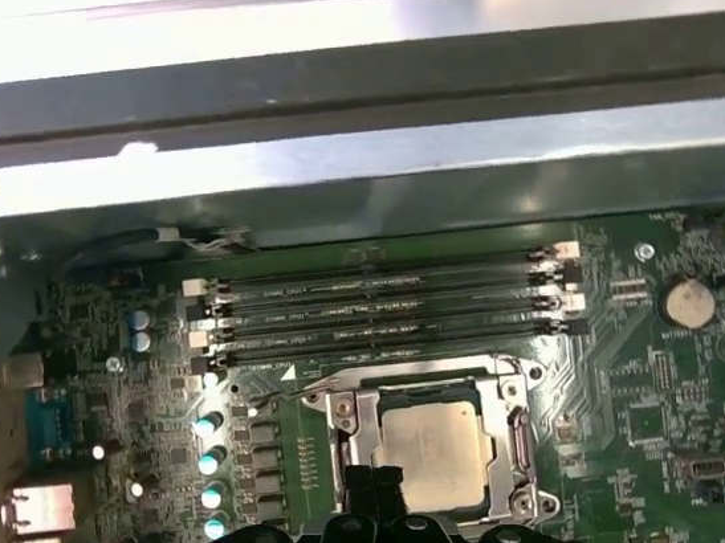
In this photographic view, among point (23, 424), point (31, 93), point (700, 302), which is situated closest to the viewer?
point (31, 93)

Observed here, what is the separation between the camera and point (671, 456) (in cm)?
22.4

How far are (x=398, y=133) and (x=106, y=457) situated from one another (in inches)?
7.94

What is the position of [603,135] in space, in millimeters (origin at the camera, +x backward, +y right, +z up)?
(-76, 34, 19)

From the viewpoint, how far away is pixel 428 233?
0.717ft

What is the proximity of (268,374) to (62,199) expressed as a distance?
0.155 metres

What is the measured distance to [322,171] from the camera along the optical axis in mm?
74

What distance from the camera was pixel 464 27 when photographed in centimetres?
7.6

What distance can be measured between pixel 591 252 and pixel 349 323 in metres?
0.107

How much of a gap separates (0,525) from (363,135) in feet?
0.660

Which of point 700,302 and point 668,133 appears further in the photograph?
point 700,302

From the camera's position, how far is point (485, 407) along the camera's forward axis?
21.4cm

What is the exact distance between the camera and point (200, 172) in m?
0.073

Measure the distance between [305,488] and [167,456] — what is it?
59mm

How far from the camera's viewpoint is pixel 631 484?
222 mm

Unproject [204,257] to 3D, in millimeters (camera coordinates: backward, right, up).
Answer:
(-217, -66, 6)

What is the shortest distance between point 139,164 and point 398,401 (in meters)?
0.164

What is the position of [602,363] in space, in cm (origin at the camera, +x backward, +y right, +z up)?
(-22.4, 10.1, -3.9)

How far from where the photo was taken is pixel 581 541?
218 millimetres

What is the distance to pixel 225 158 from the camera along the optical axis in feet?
0.240

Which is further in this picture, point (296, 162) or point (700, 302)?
point (700, 302)

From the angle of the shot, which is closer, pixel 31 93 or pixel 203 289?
pixel 31 93

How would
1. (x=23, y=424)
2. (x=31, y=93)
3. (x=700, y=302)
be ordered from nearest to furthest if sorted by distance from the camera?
1. (x=31, y=93)
2. (x=23, y=424)
3. (x=700, y=302)
